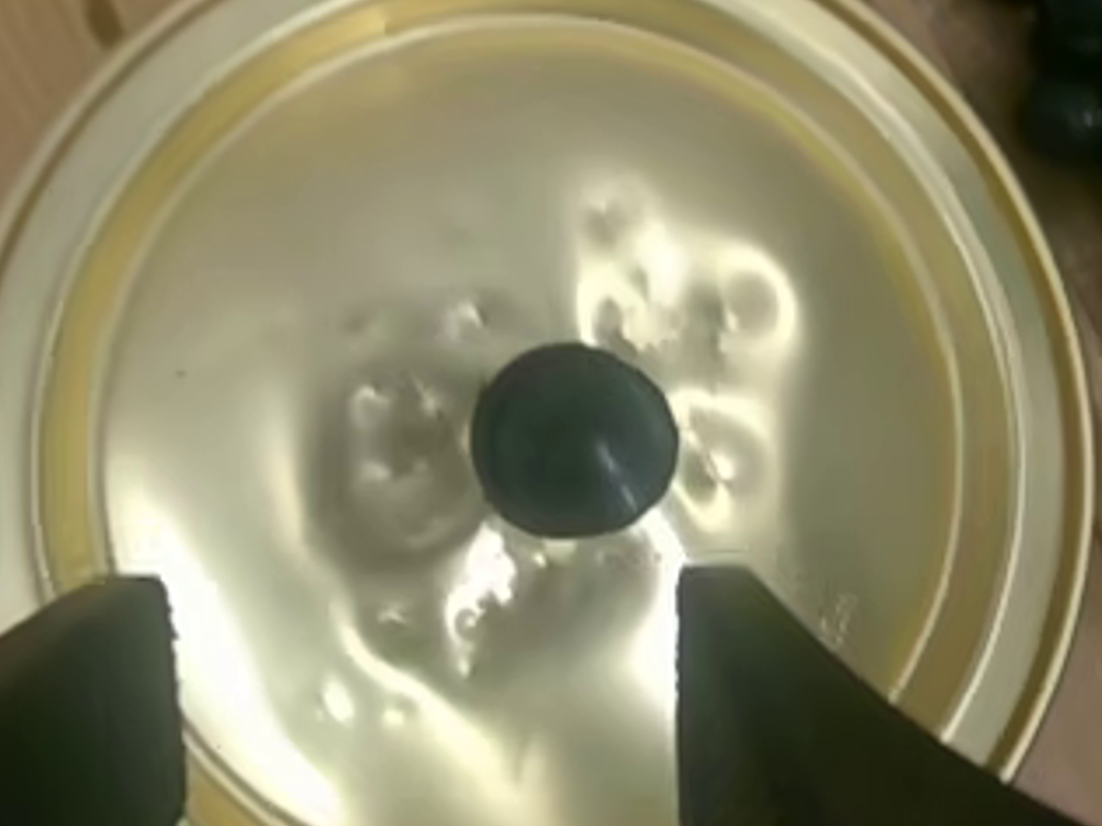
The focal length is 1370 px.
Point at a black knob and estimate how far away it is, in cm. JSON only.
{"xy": [571, 439], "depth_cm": 17.5}
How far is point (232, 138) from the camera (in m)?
0.200
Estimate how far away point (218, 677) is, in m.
0.194
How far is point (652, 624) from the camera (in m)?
0.201
